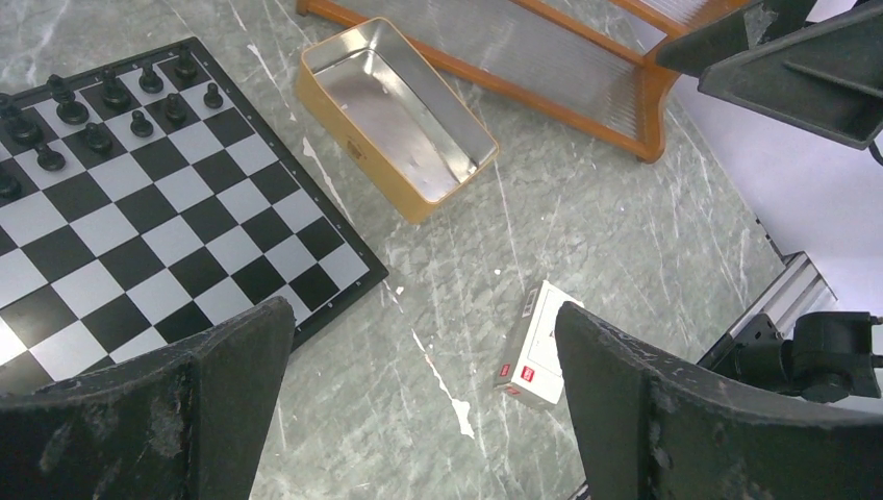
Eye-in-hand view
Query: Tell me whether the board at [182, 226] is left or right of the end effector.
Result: left
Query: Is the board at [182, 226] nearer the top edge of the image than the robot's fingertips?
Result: yes
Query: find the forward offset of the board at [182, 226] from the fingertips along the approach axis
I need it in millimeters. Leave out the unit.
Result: 158
